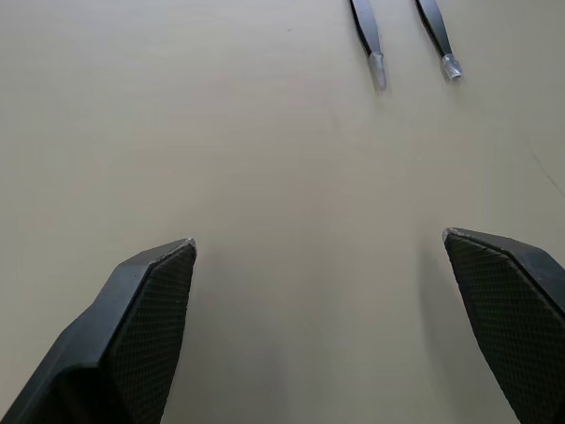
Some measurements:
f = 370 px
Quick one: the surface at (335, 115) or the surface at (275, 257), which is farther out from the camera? The surface at (335, 115)
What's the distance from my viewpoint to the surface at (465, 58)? Around 15.6 cm
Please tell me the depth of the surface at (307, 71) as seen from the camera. Around 14.5 cm
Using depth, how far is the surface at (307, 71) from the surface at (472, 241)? Around 9.3 cm
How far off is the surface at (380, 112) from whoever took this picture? Around 14.0 cm
